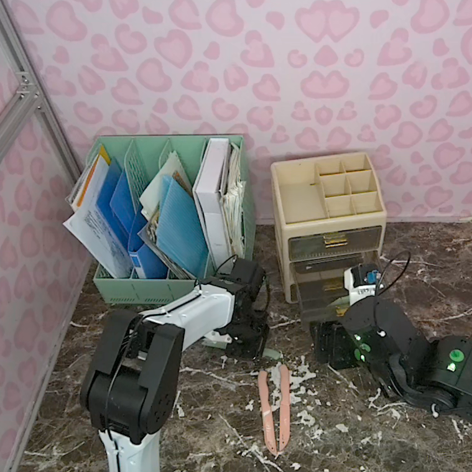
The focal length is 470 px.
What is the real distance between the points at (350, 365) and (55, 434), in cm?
61.2
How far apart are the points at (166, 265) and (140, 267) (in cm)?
6.3
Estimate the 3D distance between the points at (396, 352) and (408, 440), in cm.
42.4
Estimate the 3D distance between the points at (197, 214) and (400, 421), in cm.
57.9
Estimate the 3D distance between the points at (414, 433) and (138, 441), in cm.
54.4
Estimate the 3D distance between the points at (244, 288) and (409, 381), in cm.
32.3
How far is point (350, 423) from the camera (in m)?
0.89
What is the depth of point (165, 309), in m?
0.61
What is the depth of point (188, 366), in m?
0.98
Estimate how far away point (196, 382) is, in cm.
95.3
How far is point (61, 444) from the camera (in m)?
0.88
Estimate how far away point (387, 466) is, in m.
0.84
